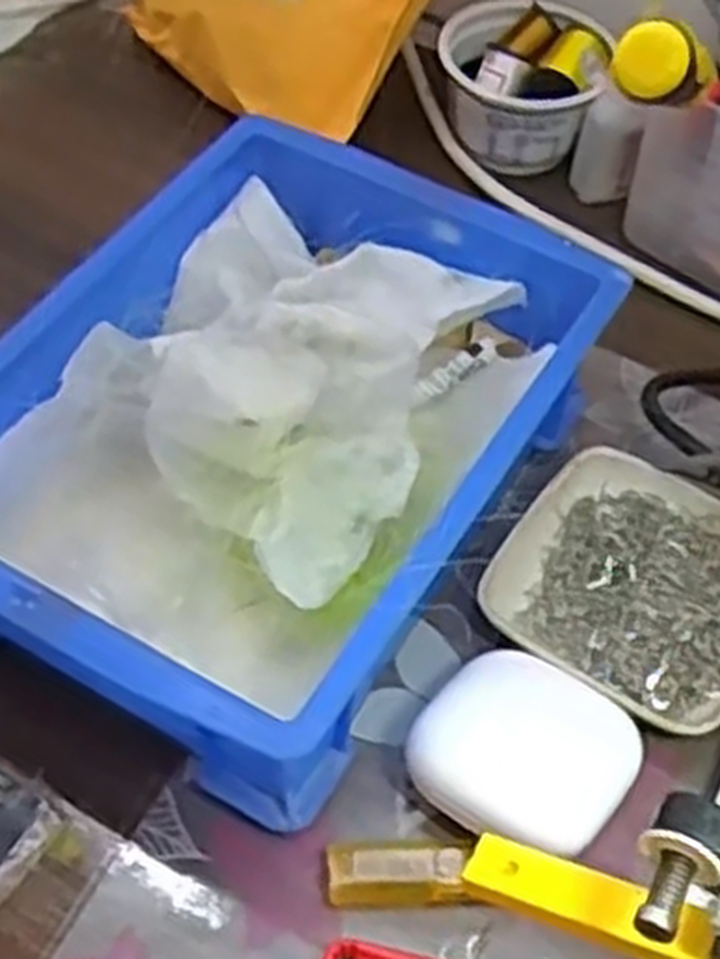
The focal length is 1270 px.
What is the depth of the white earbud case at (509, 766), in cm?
41.9
